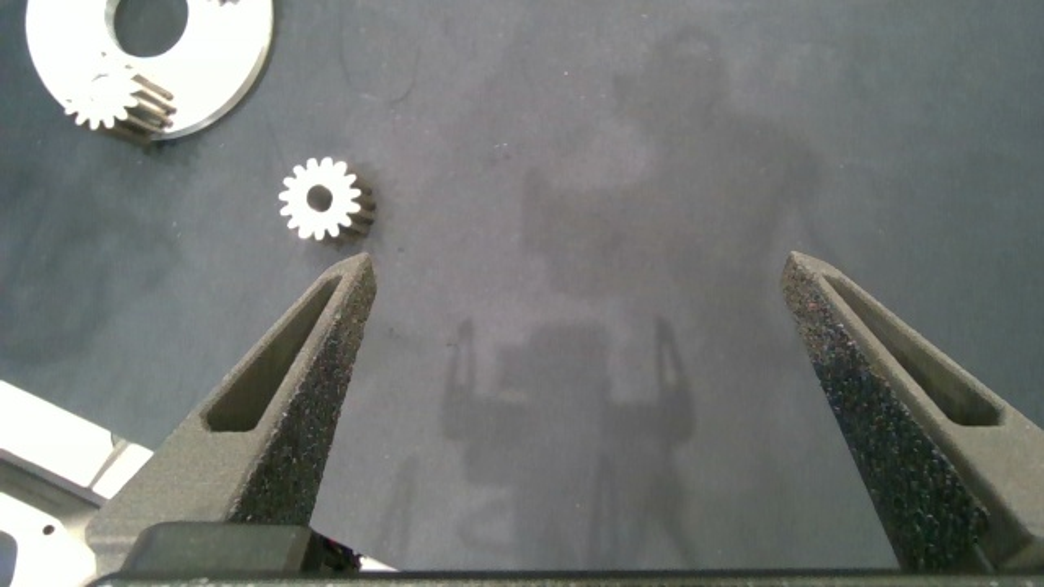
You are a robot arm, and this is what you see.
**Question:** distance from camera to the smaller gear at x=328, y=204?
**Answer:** 280 mm

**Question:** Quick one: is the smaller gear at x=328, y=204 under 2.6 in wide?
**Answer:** yes

